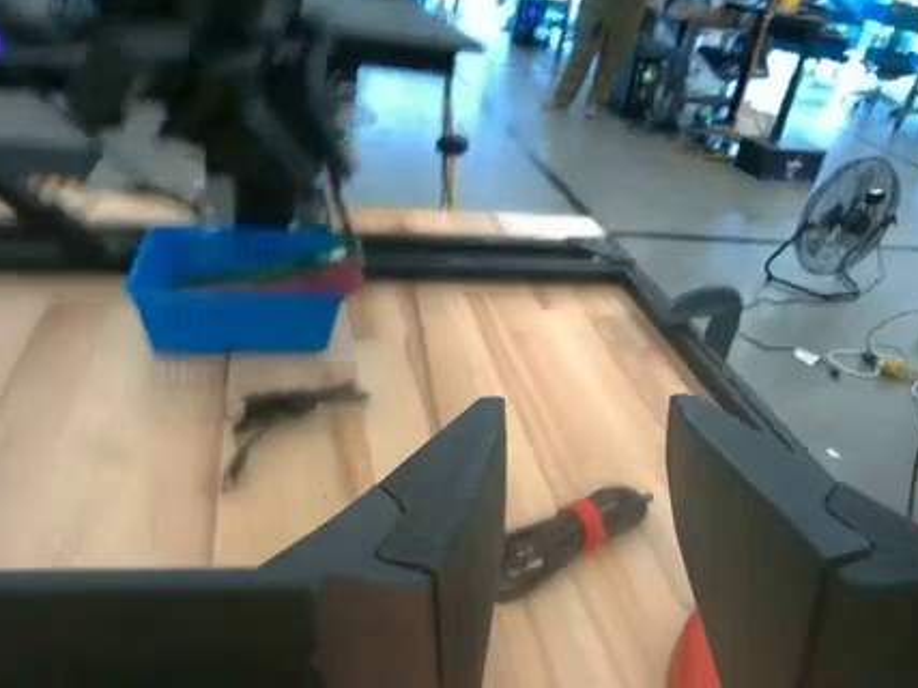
How far are the fingers' ends from the red strap at pixel 592,523? [inches] Digits only.
13
